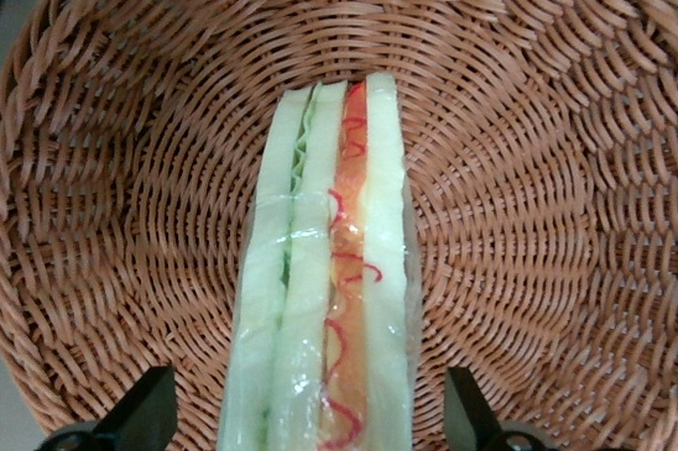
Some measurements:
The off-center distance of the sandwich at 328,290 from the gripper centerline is 0.6 centimeters right.
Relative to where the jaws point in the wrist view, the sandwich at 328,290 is 3.7 centimeters up.
